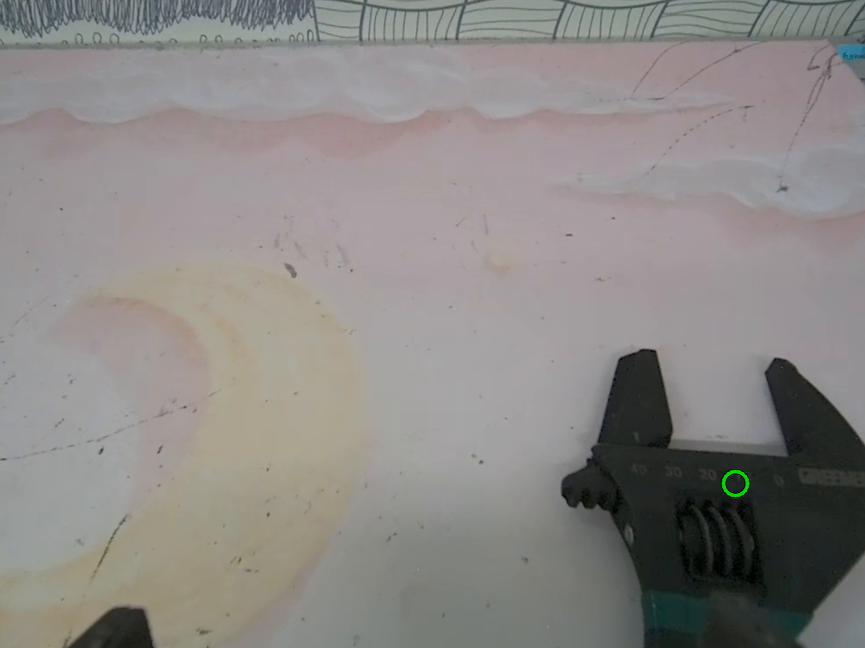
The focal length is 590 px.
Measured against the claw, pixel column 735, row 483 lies right.
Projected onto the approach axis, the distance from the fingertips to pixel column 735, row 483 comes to 7.1cm.
